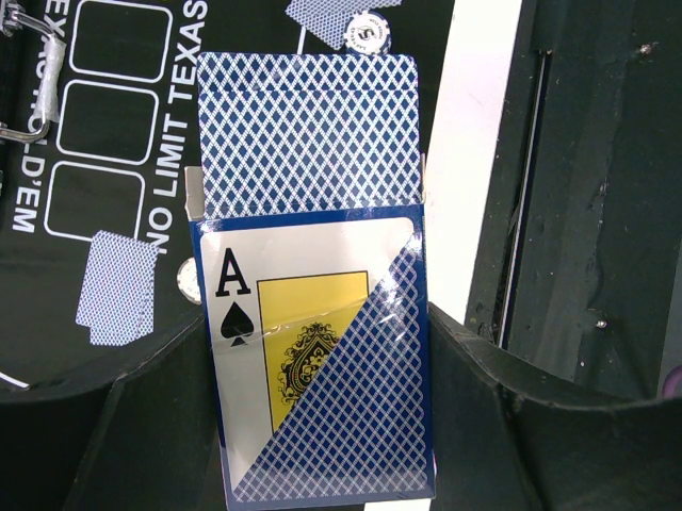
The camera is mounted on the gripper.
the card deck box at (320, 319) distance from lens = 0.12 meters
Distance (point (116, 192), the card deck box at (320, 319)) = 0.35 meters
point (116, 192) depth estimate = 0.39 meters
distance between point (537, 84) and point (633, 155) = 0.10 meters
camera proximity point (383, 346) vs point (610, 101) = point (383, 346)
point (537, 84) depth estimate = 0.37 meters
